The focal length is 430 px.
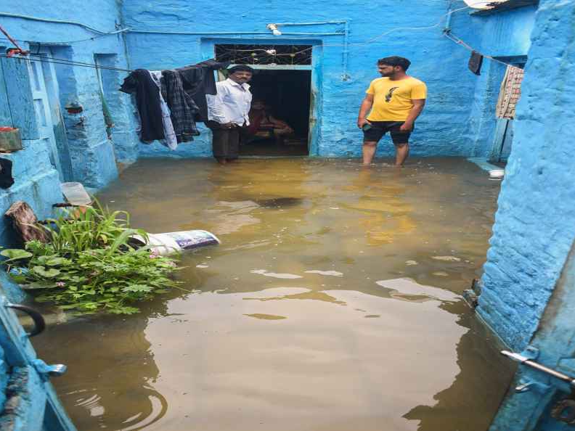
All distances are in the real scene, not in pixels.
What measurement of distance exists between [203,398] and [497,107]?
287 inches

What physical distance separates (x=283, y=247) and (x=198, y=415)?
2184 millimetres

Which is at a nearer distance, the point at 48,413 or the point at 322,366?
the point at 48,413

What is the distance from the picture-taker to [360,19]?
810cm

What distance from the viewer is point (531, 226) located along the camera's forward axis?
2420 mm

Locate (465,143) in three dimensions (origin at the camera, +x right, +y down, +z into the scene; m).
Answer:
(3.77, -1.53, 8.99)

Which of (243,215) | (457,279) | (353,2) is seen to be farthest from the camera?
(353,2)

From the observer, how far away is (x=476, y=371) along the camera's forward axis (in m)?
2.52

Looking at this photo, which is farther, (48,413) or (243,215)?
(243,215)

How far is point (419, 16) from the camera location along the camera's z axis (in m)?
8.09

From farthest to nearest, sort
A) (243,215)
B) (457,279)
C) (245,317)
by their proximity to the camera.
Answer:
(243,215) → (457,279) → (245,317)

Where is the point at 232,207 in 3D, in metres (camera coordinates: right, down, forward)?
(-0.71, -0.11, 5.58)

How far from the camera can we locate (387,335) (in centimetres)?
282

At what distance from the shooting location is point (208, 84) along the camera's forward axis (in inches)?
254

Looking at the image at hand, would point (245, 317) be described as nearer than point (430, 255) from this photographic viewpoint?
Yes

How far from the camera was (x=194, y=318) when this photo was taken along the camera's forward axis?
9.93 feet

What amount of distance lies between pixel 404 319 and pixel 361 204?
2792 mm

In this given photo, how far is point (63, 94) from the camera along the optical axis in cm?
617

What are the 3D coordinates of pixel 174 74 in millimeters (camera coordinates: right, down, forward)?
(-1544, -1935, 5943)

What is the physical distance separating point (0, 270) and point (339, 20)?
7.08m

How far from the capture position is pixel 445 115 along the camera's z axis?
8.78m

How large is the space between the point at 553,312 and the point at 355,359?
128 cm

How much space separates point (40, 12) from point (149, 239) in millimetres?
3416
